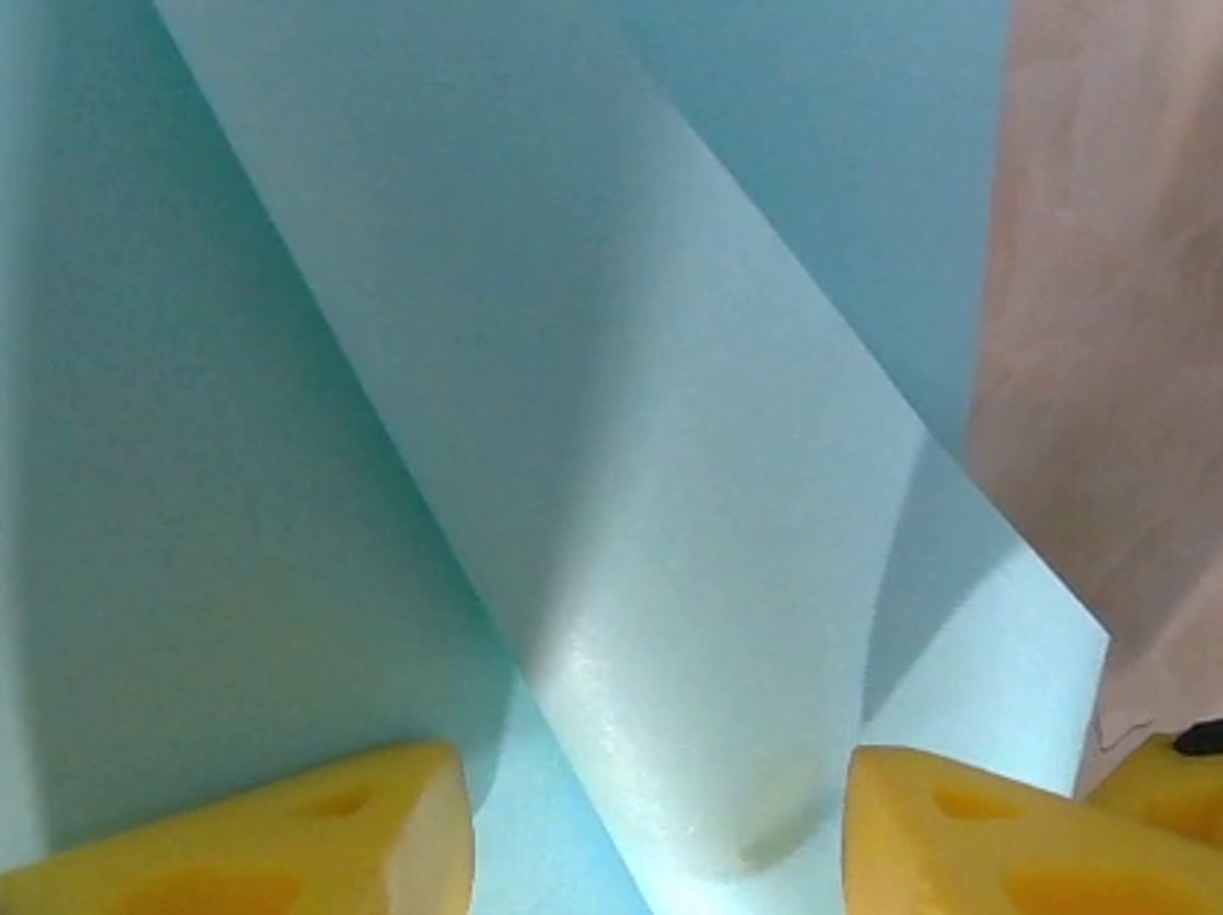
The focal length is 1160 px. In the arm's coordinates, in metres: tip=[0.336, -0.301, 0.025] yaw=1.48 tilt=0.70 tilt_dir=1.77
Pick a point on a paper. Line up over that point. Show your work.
Paper: pixel (690, 494)
Where the gripper would land: (650, 800)
Gap right in the image ≈ 0.002 m
Gap up in the image ≈ 0.027 m
Image right, in the arm's axes = (cos(yaw), sin(yaw)) = (cos(1.48), sin(1.48)) = (0.091, 0.996)
Image up, in the arm's axes = (-sin(yaw), cos(yaw)) = (-0.996, 0.091)
Move = gap right × image right + gap up × image up = 0.002 × (0.091, 0.996) + 0.027 × (-0.996, 0.091) = (-0.027, 0.004) m
Goal = tip + move = (0.336, -0.301) + (-0.027, 0.004) = (0.309, -0.297) m
Length of the move = √((-0.027)² + 0.004²) = 0.027 m
Lined up to begin with (within 0.02 m)? 0.027 ≥ 0.02, so no
